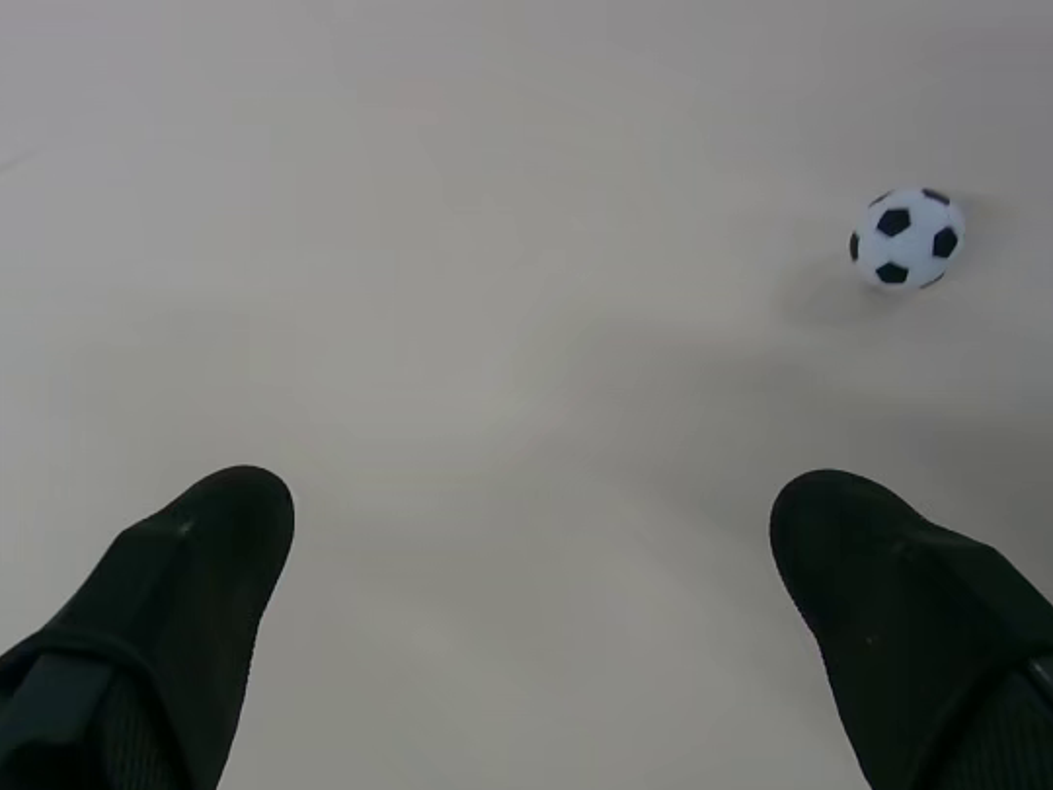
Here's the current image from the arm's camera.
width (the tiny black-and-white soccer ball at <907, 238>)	0.02 meters
